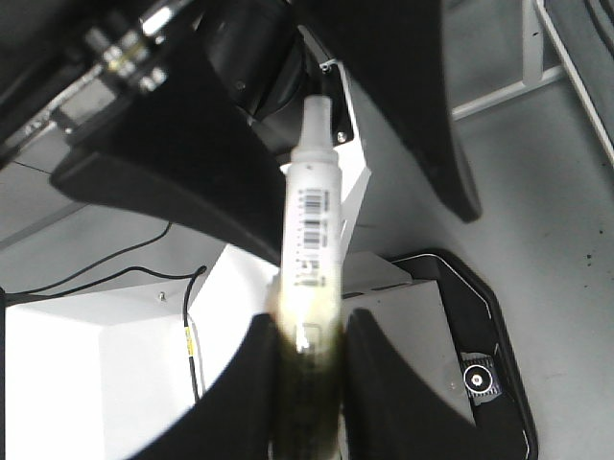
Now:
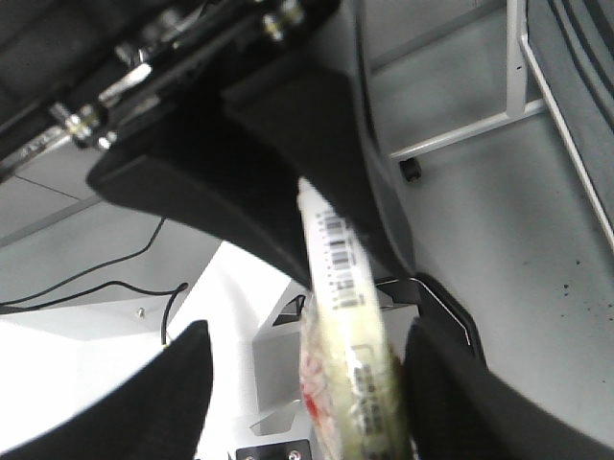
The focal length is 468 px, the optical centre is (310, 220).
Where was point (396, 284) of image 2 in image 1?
[416, 260]
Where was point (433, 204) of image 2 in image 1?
hidden
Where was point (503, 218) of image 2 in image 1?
[522, 190]
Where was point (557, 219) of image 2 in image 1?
[578, 189]
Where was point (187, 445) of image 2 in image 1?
on the gripper
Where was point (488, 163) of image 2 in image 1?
[506, 134]
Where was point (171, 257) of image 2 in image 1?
[189, 242]
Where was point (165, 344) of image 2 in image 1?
[187, 326]
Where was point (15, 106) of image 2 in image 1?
moved
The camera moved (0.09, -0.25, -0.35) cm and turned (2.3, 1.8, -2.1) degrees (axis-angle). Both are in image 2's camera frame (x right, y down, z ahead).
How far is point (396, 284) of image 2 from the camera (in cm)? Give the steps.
In image 1: (416, 260)
Lens distortion: small
Corrected for the turn = (416, 260) rotated by (-2.3, -1.8, 2.1) degrees = (399, 282)
Disparity in x = 399 − 396 = 3 px, too small to triangulate
Estimated depth ≈ 101.2 cm
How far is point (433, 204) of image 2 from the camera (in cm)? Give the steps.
In image 1: hidden, so can't triangulate
Estimated depth ≈ 111.0 cm
